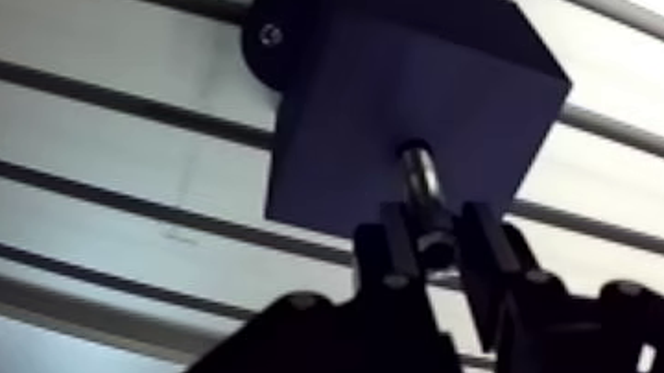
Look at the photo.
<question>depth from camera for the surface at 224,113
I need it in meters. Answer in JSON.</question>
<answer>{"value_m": 0.282}</answer>
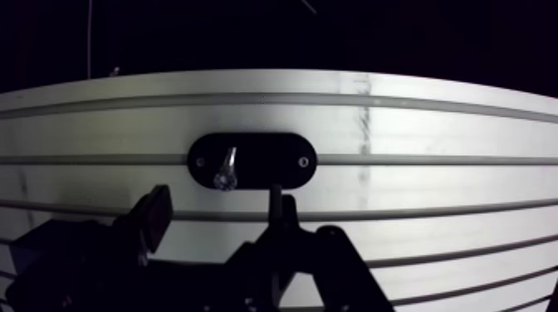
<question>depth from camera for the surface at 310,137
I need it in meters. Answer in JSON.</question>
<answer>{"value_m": 0.259}</answer>
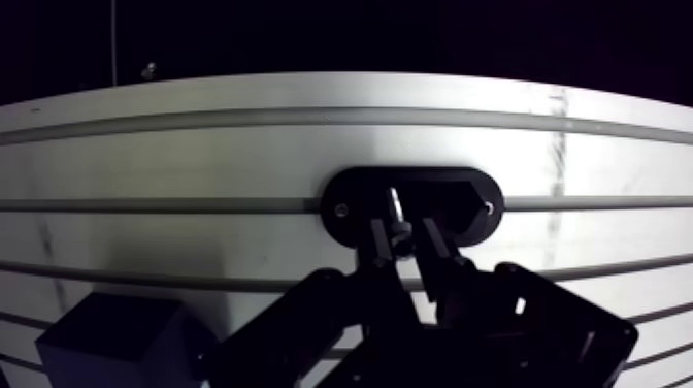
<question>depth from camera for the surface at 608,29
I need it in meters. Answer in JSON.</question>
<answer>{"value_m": 0.196}</answer>
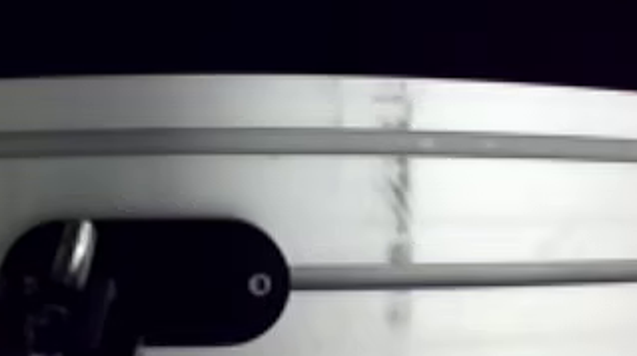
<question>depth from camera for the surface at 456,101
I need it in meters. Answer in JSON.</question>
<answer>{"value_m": 0.287}</answer>
